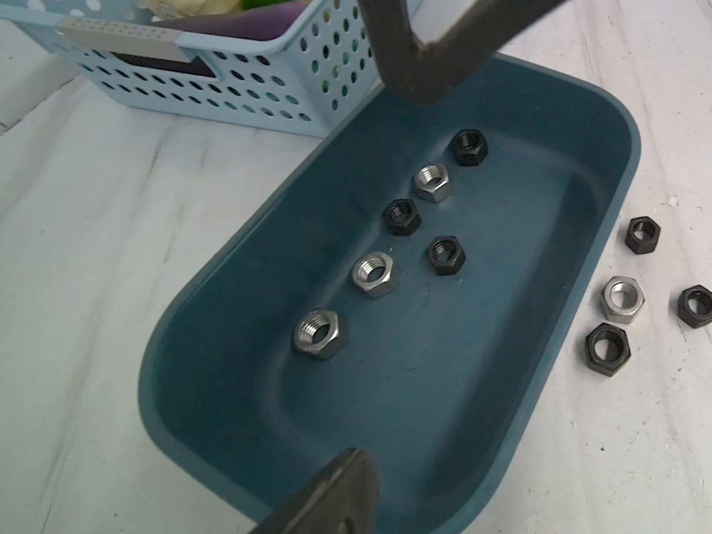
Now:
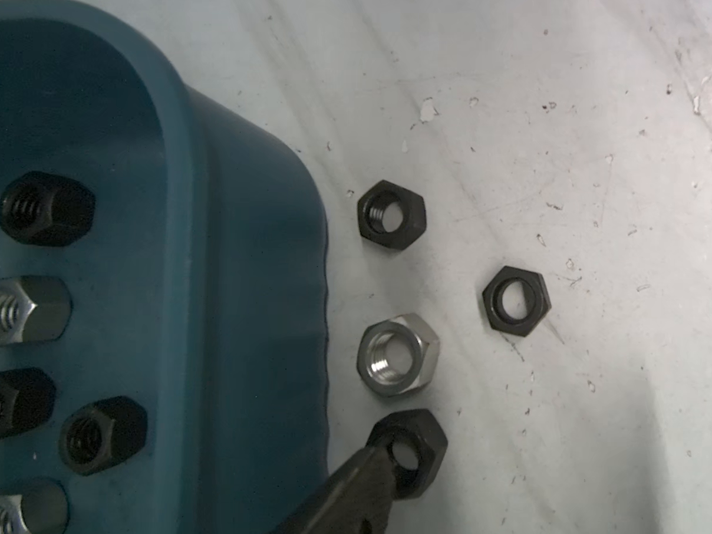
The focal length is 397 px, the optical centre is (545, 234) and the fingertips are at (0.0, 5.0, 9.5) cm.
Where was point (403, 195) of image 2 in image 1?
[655, 227]
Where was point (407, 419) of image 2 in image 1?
[618, 330]
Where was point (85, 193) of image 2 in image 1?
[487, 150]
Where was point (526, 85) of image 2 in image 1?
out of view
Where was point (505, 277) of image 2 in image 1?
[697, 289]
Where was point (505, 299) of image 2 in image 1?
[690, 302]
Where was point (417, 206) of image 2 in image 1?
[656, 237]
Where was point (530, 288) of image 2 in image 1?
[708, 302]
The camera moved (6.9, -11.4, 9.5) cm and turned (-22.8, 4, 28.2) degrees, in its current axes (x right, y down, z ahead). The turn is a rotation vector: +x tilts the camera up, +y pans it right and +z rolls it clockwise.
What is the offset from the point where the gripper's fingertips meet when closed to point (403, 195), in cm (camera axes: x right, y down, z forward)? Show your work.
Same point in image 1: (655, 227)
Lens distortion: small
Corrected for the turn = (655, 227) rotated by (22.8, -4, -28.2) degrees = (578, 15)
Disparity in y = 15 − 195 = -180 px
Pixels from centre = 15 − 234 = -219 px
Depth = (focal length × move down − pixels from centre × move ahead) ÷ disparity = (397 × (-11.4) − (-219) × 9.5) ÷ (-180) = (-4525.8 − (-2080.5)) ÷ (-180) = -2445.3 ÷ (-180) = 13.6 cm
Right of the camera = (x − centre x) × depth ÷ focal length = (403 − 545) × 13.6 ÷ 397 = -4.9 cm
Down from the camera = (y − centre y) × depth ÷ focal length = (195 − 234) × 13.6 ÷ 397 = -1.3 cm
From the fingertips = (right, down, depth) − fingertips = (-4.9, -1.3, 13.6) − (0.0, 5.0, 9.5) = (-4.9, -6.3, 4.1) cm
Between the fingers? no
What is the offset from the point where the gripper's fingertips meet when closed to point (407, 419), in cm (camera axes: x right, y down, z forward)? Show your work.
Same point in image 1: (618, 330)
Lens distortion: small
Corrected for the turn = (618, 330) rotated by (22.8, -4, -28.2) degrees = (588, 137)
Disparity in y = 137 − 419 = -282 px
Pixels from centre = 137 − 234 = -97 px
Depth = (focal length × move down − pixels from centre × move ahead) ÷ disparity = (397 × (-11.4) − (-97) × 9.5) ÷ (-282) = (-4525.8 − (-921.5)) ÷ (-282) = -3604.3 ÷ (-282) = 12.8 cm
Right of the camera ≈ -4.5 cm
Down from the camera ≈ 5.6 cm
From the fingertips = (right, down, depth) − fingertips = (-4.5, 5.6, 12.8) − (0.0, 5.0, 9.5) = (-4.5, 0.6, 3.3) cm
Between the fingers? no
